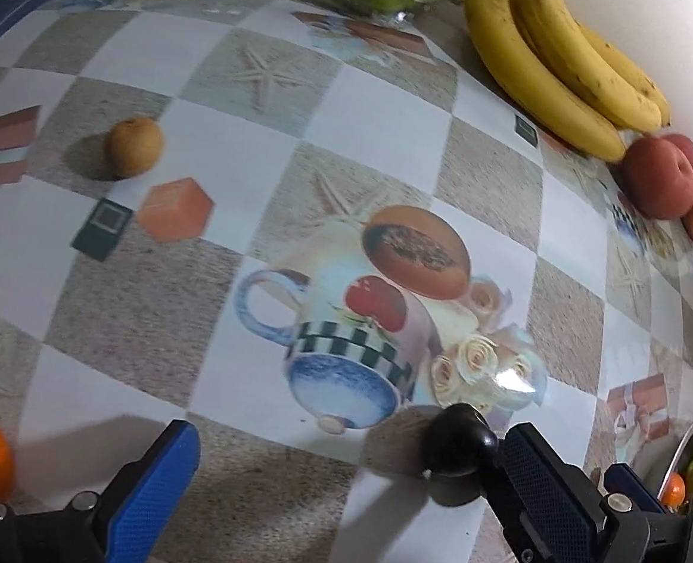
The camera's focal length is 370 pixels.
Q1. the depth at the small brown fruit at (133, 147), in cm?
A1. Around 11.8 centimeters.

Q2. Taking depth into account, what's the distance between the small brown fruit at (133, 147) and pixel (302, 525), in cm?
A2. Around 15.7 centimeters.

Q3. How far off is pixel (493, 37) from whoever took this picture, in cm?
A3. Around 18.8 centimeters.

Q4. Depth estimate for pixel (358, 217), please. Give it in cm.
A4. Around 15.5 centimeters.

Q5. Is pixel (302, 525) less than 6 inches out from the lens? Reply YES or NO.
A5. YES.

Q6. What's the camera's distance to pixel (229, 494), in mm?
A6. Around 110 millimeters.

